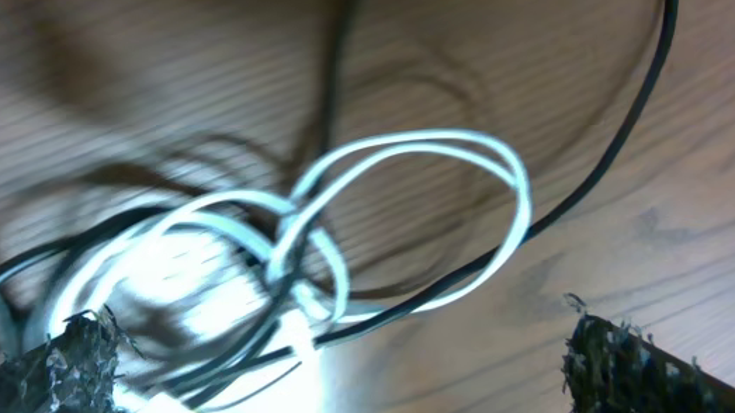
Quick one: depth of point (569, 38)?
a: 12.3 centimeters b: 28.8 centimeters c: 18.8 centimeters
c
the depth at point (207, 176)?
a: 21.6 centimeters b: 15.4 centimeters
b
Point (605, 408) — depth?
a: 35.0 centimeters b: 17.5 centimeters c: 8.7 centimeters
c
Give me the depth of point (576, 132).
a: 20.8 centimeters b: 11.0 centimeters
a
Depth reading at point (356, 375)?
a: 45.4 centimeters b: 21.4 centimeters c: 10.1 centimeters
b
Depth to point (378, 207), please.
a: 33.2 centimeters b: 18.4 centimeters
b
